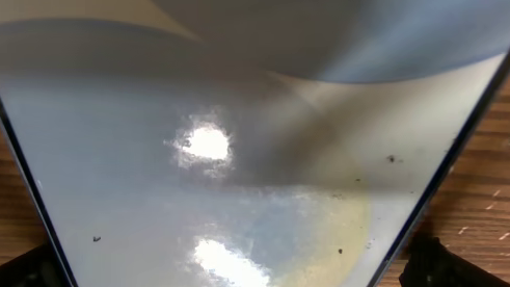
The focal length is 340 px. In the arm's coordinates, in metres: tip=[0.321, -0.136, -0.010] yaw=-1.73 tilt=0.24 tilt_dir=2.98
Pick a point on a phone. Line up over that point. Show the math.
Phone: at (240, 96)
Going straight down, the gripper lands at: (223, 262)
Gap right in the picture ≈ 0.002 m
Gap up in the picture ≈ 0.056 m
Picture right, in the arm's axes = (cos(yaw), sin(yaw)) = (cos(-1.73), sin(-1.73)) = (-0.159, -0.987)
Picture up, in the arm's axes = (-sin(yaw), cos(yaw)) = (0.987, -0.159)
Move = gap right * picture right + gap up * picture up = 0.002 * (-0.159, -0.987) + 0.056 * (0.987, -0.159) = (0.055, -0.011) m
Goal = tip + move = (0.321, -0.136) + (0.055, -0.011) = (0.376, -0.147) m
Length of the move = sqrt(0.055^2 + (-0.011)^2) = 0.056 m
Lined up already (within 0.02 m)? 0.056 >= 0.02, so no
